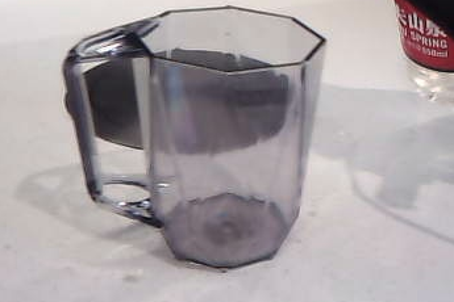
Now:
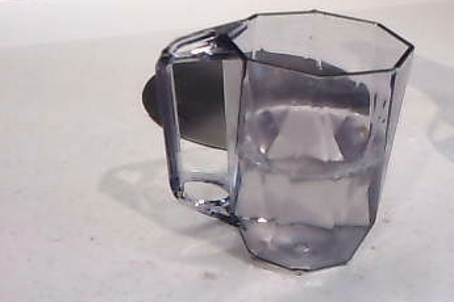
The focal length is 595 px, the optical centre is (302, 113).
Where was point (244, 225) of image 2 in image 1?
[165, 225]
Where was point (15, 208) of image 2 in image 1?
out of view
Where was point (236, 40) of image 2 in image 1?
[145, 38]
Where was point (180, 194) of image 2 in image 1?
[99, 198]
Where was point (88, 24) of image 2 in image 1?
[11, 26]
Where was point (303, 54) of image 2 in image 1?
[221, 50]
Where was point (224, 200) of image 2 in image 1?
[145, 201]
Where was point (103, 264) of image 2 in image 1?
[18, 273]
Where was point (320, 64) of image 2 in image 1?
[238, 60]
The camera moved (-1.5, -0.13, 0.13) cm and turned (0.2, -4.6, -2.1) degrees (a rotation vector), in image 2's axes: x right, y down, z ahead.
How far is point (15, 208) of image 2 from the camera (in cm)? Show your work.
In image 1: out of view, so can't triangulate
Estimated depth ≈ 30.1 cm
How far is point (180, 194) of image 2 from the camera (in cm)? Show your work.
In image 1: (99, 198)
Lens distortion: small
Without the rotation = (99, 198) rotated by (-0.2, 4.6, 2.1) degrees = (148, 192)
Shift in x = 148 - 180 = -32 px
Pixels from centre = 148 - 302 = -154 px
Depth = (focal length · move right - pixels from centre · move ahead) / shift = (595 · (-1.5) - (-154) · 0.13) / (-32) = (-892.5 - (-20.02)) / (-32) = -872.48 / (-32) = 27.3 cm
